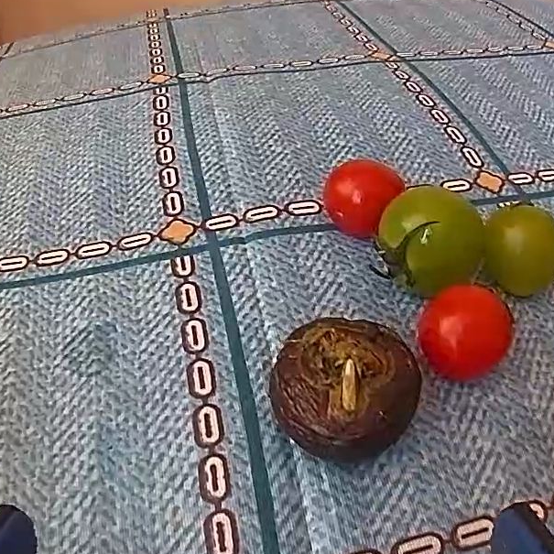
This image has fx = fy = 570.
How much distance separates the camera from the dark brown round fruit?
a) 5in
b) 7in
c) 4in

a)

Would a 1in slot accommodate the dark brown round fruit widthwise?
a) Yes
b) No

b)

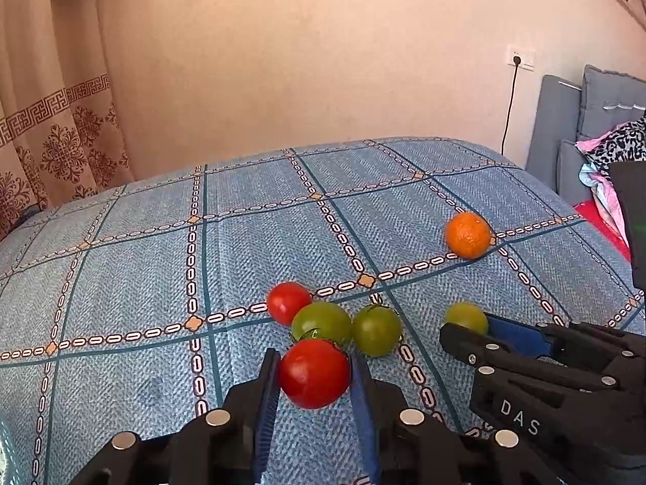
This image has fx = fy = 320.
How much distance separates the camera from the orange fruit located at (467, 234)?
a) 4in
b) 17in
c) 32in
d) 9in

d)

Would a 0.5in slot accommodate the red tomato located at (314, 373) widthwise?
a) No
b) Yes

a)

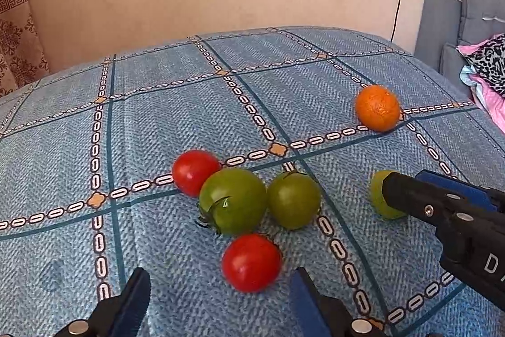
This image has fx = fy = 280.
How much distance separates the camera from the blue patterned bedspread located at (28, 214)?
a) 6in
b) 14in

a)

